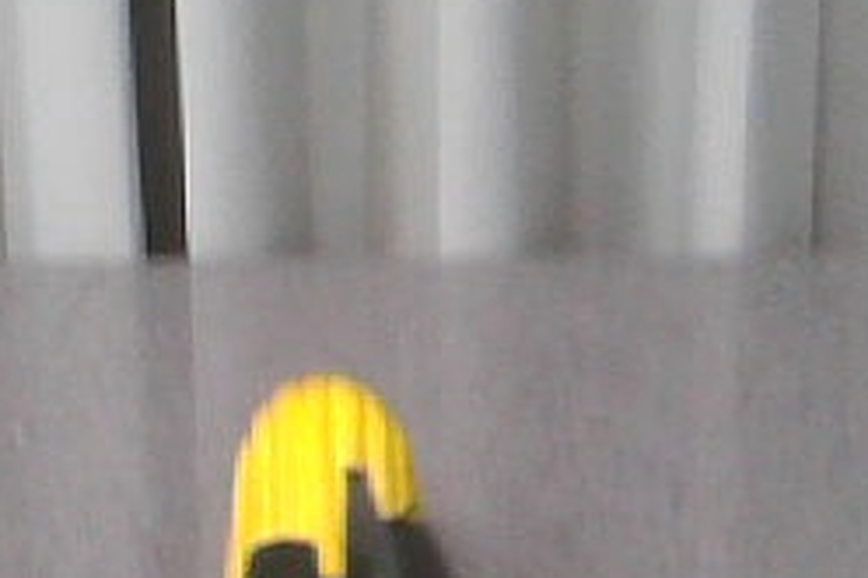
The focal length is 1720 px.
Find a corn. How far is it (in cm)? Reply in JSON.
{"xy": [320, 453], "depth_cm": 44.3}
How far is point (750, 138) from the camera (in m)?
0.742
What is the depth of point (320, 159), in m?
0.774
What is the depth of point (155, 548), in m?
0.498
